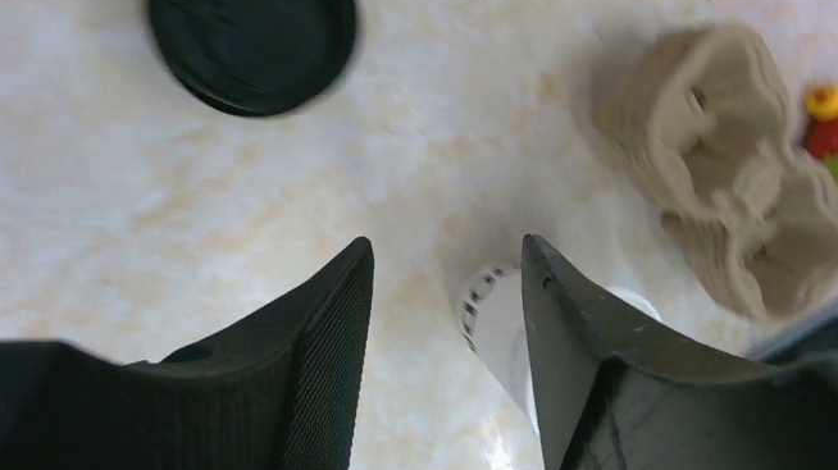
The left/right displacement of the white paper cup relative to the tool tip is 1.0 in right.
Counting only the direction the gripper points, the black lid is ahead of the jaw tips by 5.6 in.
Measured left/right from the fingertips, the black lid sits 3.5 in left.
